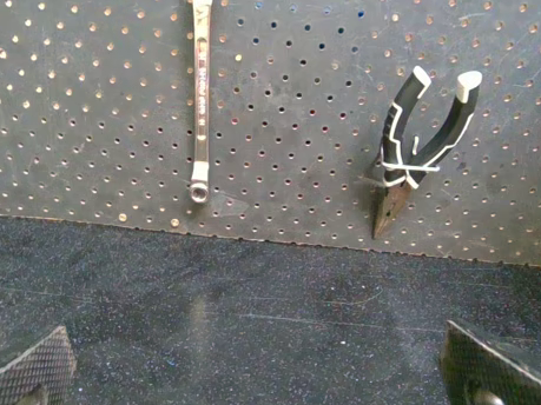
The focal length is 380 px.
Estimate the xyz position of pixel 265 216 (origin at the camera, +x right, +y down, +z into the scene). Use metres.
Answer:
(-0.005, 0.013, 0.371)

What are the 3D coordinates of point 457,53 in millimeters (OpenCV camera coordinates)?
(144, -115, 304)

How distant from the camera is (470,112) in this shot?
0.276 metres

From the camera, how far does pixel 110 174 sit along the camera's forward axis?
0.352m

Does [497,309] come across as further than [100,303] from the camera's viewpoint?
Yes

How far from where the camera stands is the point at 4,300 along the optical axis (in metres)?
0.280

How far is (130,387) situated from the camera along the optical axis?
0.768 ft

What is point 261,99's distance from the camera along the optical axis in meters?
0.321

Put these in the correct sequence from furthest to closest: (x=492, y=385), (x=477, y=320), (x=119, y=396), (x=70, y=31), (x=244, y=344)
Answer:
(x=477, y=320), (x=70, y=31), (x=244, y=344), (x=119, y=396), (x=492, y=385)

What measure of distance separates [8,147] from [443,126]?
376 mm

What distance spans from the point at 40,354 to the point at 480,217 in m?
0.379

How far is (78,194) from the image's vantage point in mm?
361

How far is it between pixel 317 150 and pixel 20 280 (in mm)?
274

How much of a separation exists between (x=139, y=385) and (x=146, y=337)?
0.038 metres

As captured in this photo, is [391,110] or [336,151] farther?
[336,151]

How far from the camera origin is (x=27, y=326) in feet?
0.866

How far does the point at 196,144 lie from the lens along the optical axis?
0.336m
